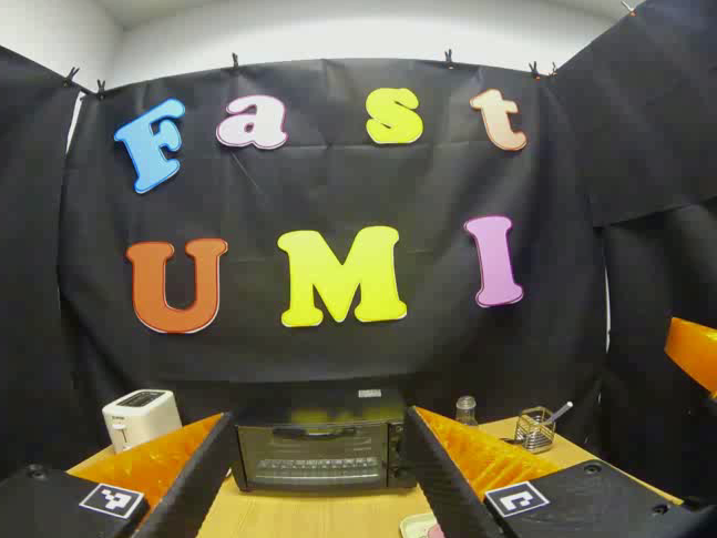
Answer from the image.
Between the closed electric oven near 318,453 and the spot at pixel 175,231, which is at greater depth? the spot at pixel 175,231
Between the spot at pixel 400,509 and the spot at pixel 368,90, which is at greater depth? the spot at pixel 368,90
Between the spot at pixel 533,381 and the spot at pixel 423,71, which is at greater depth? the spot at pixel 423,71
does the camera sit more than 200 centimeters from the spot at pixel 170,231 no
What's the z-distance of the spot at pixel 569,201 from the camera (centimetres)? about 96.4 centimeters
What's the spatial distance between the spot at pixel 175,231 and the closed electric oven near 318,453 (centimetres)? about 76.1 centimeters
